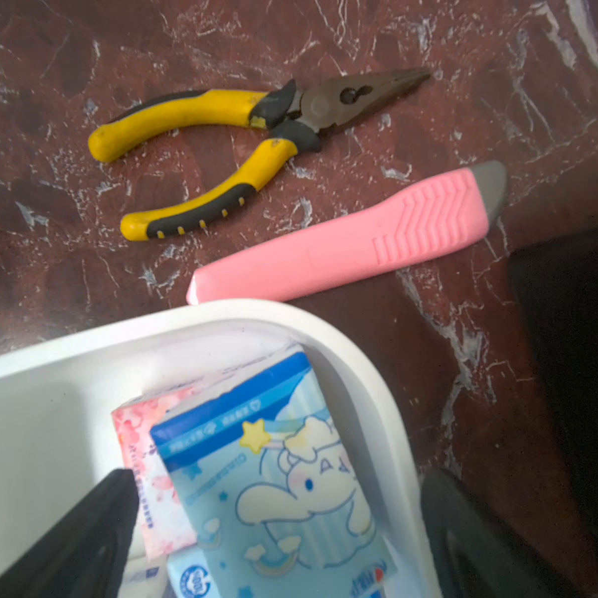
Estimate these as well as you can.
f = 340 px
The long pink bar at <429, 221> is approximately 2.8cm in width.
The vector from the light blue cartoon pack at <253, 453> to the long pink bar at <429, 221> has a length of 12.0cm.
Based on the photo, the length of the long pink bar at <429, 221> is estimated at 14.3cm.
